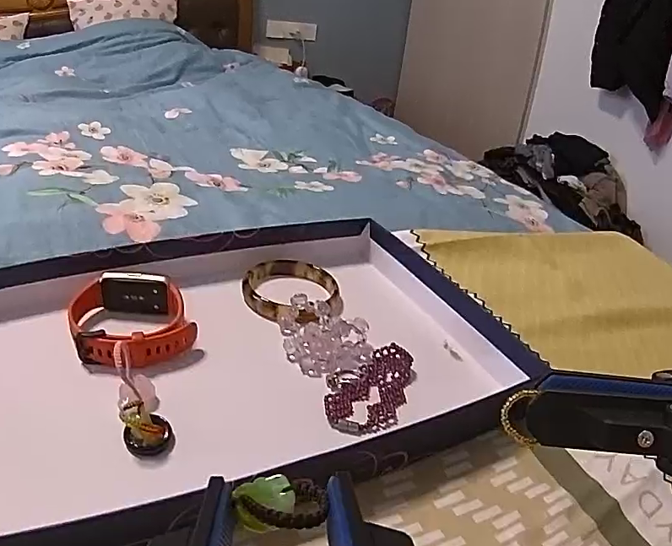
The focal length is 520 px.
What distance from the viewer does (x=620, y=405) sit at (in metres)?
0.139

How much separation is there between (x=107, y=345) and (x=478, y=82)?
230.2 centimetres

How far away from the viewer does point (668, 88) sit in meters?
1.272

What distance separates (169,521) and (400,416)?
13.3cm

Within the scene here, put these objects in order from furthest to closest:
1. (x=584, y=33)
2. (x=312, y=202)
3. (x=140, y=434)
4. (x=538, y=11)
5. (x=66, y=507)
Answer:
(x=538, y=11), (x=584, y=33), (x=312, y=202), (x=140, y=434), (x=66, y=507)

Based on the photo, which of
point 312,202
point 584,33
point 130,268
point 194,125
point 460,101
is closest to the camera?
point 130,268

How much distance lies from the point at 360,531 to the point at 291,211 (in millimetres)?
569

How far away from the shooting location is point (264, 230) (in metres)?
0.350

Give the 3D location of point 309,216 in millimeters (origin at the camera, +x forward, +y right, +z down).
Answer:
(632, -31, -69)

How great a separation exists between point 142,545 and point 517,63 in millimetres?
2245

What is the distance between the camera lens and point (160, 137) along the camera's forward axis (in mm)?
898

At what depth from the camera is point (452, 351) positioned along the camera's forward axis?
0.314m

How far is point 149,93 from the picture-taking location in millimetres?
1273

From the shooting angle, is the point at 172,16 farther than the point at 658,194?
Yes

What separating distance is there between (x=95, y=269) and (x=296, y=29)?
7.721ft

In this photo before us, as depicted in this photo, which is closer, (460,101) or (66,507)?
(66,507)

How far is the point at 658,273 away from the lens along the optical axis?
50.4 centimetres

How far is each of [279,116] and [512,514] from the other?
108.7 cm

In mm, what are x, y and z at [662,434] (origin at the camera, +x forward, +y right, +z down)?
(123, 95, 41)

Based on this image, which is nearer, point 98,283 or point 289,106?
point 98,283

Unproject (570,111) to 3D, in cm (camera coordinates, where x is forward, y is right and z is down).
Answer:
(181.0, 90.9, -64.8)

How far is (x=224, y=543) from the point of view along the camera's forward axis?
3.69 inches

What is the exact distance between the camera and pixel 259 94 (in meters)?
1.362
